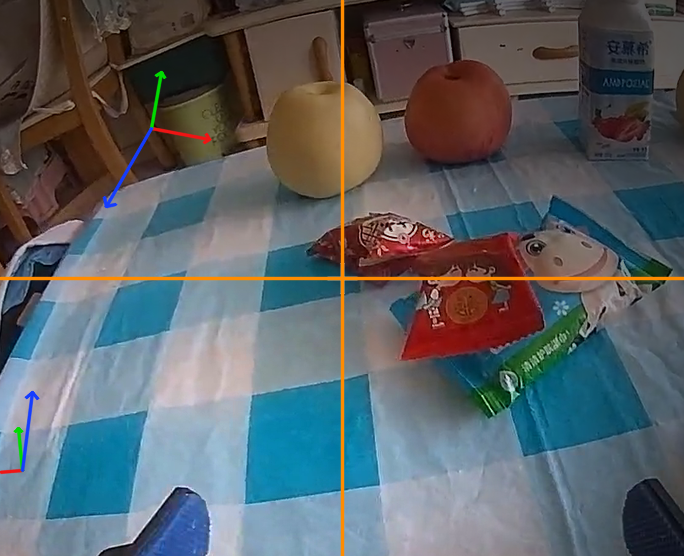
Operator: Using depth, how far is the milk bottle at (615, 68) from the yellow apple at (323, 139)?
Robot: approx. 195 mm
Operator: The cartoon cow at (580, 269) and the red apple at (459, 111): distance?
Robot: approx. 158 mm
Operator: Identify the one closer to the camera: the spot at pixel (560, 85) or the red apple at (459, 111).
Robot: the red apple at (459, 111)
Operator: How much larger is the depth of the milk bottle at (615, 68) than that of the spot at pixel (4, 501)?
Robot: approx. 70 mm
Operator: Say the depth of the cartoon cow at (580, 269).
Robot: approx. 213 mm
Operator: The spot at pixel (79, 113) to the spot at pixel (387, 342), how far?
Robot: approx. 1272 mm
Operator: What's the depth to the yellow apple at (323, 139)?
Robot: approx. 321 mm
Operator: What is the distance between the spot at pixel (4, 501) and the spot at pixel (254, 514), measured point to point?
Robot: approx. 154 mm
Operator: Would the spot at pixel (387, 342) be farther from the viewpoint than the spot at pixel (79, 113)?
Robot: no
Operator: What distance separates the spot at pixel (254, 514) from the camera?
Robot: approx. 187 mm
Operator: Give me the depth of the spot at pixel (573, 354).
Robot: approx. 210 mm
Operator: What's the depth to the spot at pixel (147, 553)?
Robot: approx. 82 mm
